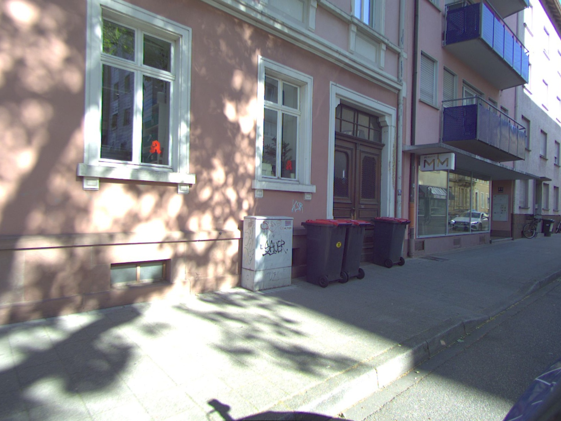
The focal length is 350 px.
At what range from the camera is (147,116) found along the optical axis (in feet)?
18.5

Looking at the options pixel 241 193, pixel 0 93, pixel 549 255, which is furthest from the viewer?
pixel 549 255

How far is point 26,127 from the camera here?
3.55m

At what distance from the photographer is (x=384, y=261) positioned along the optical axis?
7815 mm

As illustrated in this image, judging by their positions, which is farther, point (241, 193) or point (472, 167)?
point (472, 167)

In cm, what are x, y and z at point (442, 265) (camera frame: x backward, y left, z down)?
(-810, -369, 121)

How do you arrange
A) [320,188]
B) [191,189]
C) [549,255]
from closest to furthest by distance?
[191,189] → [320,188] → [549,255]

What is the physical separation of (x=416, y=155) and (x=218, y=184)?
6210 mm

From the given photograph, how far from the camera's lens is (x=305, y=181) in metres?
6.56

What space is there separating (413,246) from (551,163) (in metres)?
16.8

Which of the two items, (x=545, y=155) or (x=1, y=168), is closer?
(x=1, y=168)

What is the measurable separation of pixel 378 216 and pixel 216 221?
420 centimetres

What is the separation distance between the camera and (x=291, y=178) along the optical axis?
6.47 metres

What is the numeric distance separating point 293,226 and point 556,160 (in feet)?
75.1

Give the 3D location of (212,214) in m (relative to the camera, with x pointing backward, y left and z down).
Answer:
(-5.14, 1.01, 0.06)

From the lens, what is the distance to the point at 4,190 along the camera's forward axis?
3455 mm

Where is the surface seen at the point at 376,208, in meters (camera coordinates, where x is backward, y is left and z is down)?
(-8.54, -2.31, -0.03)

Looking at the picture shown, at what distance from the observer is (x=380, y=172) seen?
8605 millimetres

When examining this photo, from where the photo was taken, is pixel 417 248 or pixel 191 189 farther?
pixel 417 248

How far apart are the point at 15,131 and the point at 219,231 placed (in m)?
2.68

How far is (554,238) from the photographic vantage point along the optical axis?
16.6m

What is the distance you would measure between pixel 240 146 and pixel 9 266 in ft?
10.8

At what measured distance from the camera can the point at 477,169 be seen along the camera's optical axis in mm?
12419
